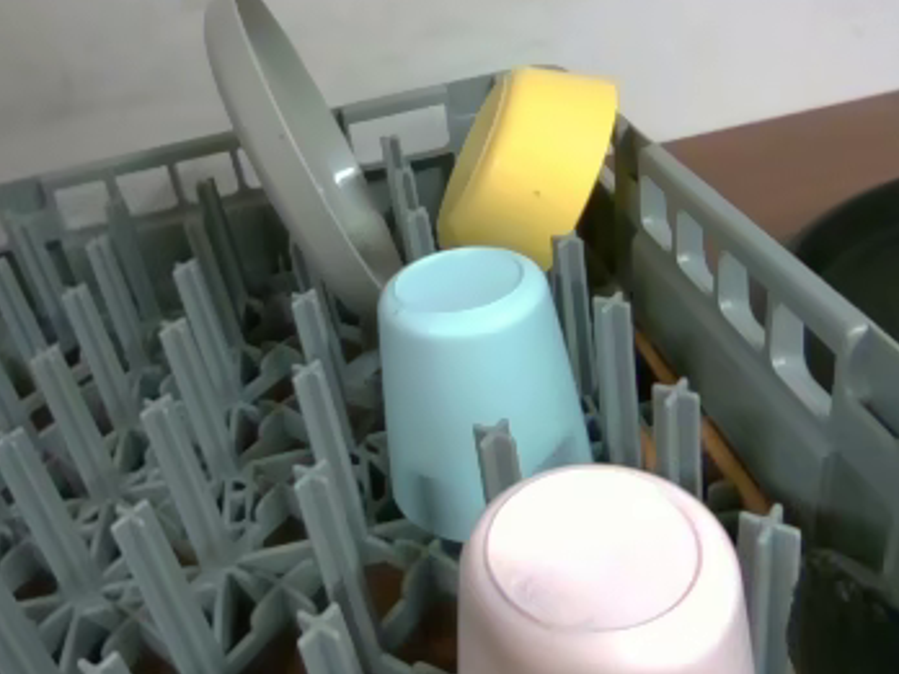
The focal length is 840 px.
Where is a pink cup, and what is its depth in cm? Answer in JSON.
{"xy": [603, 626], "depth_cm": 15.9}
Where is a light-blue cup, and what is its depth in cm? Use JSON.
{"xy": [476, 367], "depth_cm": 26.3}
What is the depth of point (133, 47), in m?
0.56
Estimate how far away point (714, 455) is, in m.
0.32
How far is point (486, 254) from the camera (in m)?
0.29
